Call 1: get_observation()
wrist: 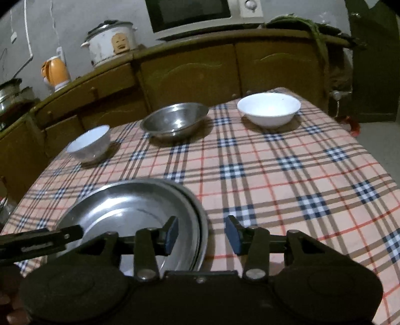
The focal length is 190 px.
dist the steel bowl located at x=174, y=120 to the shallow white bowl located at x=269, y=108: 24 cm
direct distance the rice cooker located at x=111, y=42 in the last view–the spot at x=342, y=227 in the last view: 103 cm
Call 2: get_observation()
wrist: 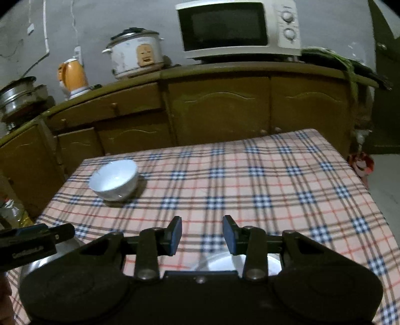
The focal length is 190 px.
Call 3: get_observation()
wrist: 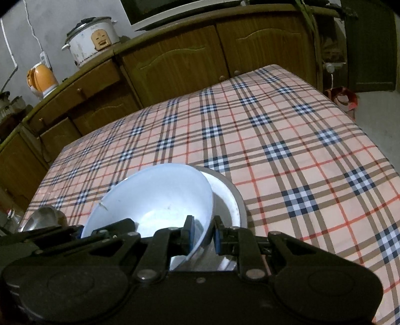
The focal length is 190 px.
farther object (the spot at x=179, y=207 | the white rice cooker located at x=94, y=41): the white rice cooker located at x=94, y=41
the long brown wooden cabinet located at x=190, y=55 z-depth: 56 cm
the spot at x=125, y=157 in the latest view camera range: 39 cm
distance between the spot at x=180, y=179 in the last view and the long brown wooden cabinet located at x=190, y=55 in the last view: 58 cm
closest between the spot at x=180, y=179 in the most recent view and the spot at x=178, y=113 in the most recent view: the spot at x=180, y=179 in the most recent view
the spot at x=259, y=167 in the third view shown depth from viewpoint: 26 cm
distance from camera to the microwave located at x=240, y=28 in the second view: 50 cm
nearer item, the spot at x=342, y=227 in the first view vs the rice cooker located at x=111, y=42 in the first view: the spot at x=342, y=227 in the first view
